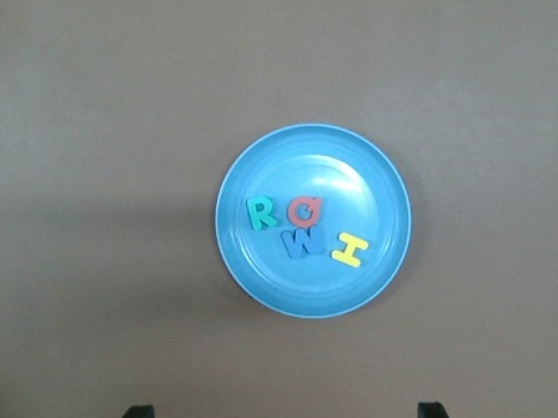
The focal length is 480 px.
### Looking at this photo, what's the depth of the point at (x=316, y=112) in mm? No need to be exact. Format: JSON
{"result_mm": 501}

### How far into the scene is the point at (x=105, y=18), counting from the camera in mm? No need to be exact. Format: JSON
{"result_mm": 519}

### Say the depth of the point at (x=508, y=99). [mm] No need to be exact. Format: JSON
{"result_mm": 478}

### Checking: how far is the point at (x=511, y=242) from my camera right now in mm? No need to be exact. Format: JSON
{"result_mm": 487}

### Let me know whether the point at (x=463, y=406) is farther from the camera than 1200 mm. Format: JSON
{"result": false}

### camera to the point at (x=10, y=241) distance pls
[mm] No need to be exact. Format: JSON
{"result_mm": 549}

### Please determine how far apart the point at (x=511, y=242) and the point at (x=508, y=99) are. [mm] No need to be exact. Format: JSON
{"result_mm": 148}

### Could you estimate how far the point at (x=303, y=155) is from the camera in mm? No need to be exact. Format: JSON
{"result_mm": 498}

